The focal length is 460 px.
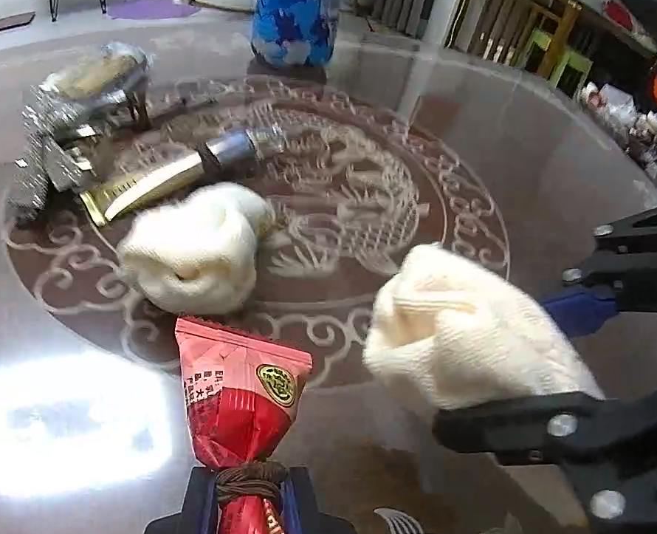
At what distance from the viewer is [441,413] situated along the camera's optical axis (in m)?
0.141

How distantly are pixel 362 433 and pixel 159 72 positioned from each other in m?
0.402

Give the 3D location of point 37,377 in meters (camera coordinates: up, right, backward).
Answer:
(-0.049, -0.141, -0.183)

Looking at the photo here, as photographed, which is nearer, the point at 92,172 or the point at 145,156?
the point at 92,172

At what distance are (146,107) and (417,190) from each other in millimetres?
229

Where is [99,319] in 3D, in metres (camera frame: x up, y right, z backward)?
(-0.024, -0.119, -0.214)

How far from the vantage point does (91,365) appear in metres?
0.195

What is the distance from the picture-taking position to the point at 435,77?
22.87 inches

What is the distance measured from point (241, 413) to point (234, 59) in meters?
0.462

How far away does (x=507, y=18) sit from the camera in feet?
6.970

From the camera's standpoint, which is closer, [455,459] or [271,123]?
[455,459]

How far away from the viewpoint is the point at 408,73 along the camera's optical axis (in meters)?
0.563

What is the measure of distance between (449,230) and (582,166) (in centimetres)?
34.8

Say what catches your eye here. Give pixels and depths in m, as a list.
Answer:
- red packet (244, 416): 0.114 m
- round brown table (514, 164): 0.462 m
- gold tube (174, 179): 0.283 m

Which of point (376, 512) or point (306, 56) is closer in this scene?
point (376, 512)

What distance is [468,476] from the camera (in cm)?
20.7

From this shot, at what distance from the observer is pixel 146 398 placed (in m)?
0.192

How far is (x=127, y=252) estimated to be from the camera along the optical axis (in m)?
0.193
